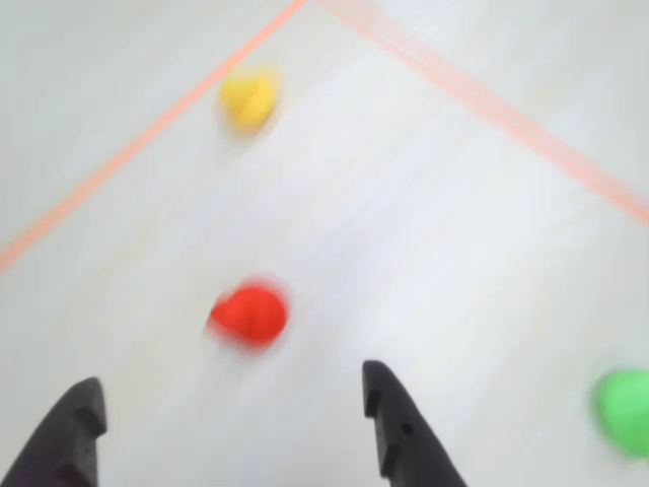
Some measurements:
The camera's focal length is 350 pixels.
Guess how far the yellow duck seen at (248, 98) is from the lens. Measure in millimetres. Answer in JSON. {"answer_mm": 333}
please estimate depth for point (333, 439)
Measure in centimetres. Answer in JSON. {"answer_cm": 25.5}
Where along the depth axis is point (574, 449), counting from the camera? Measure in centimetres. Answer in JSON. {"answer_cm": 23.4}
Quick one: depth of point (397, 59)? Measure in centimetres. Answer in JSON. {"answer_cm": 36.0}
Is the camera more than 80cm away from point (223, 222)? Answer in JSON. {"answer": false}
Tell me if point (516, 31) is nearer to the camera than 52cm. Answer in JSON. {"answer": true}
